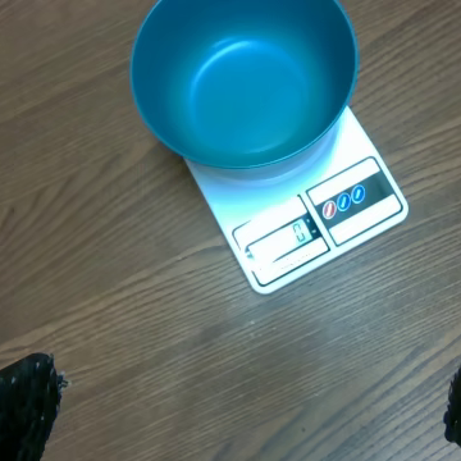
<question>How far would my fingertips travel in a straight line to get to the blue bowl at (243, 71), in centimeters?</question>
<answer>33</answer>
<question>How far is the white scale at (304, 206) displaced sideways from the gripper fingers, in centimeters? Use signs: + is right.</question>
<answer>+4</answer>
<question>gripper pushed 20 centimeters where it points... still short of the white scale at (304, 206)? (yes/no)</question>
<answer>Yes</answer>
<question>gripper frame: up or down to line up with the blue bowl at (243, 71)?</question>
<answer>up</answer>
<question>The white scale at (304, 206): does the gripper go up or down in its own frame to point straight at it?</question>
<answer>down</answer>
